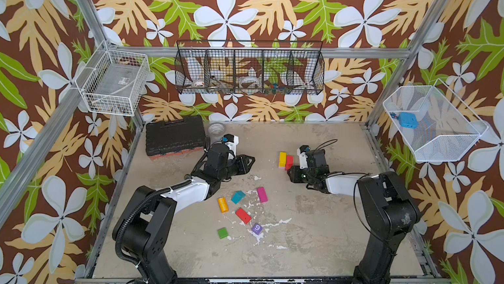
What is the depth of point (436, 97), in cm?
83.2
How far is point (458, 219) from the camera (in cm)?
74.1
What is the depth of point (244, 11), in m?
0.847
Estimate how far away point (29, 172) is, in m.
0.576
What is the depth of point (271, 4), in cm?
82.5
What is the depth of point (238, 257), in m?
0.830
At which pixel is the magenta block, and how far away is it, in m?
(263, 198), 0.963 m
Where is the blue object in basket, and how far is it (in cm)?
(408, 120), 87.6 cm
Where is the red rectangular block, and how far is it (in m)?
(240, 212), 0.931 m
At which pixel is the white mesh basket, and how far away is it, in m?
(447, 129), 0.788 m
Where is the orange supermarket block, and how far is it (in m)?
(224, 207), 0.928 m
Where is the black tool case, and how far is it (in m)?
(171, 136), 1.120 m
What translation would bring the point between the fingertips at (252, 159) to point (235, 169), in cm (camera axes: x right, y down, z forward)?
-6.1, 3.1, -10.0
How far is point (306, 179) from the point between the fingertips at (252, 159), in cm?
21.4
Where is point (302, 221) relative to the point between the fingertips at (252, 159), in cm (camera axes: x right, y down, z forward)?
18.9, 23.5, -0.2
